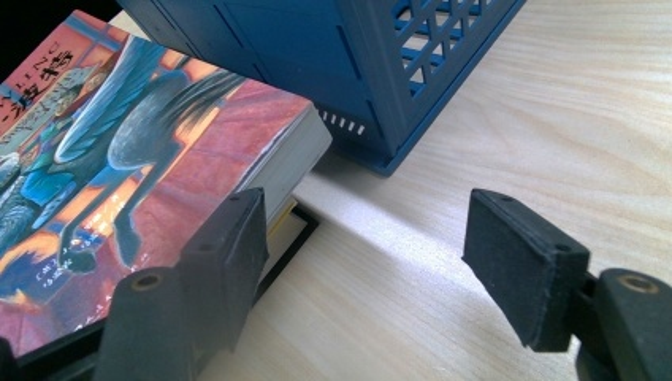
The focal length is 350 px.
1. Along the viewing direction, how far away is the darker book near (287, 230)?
178 mm
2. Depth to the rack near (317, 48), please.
133 mm
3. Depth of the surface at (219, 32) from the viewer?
179 mm
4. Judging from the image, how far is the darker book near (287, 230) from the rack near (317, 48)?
90 mm
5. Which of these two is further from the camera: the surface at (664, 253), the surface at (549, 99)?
the surface at (549, 99)
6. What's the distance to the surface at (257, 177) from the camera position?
107 mm
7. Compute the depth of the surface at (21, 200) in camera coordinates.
152 mm
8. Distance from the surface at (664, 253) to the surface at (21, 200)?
257 mm
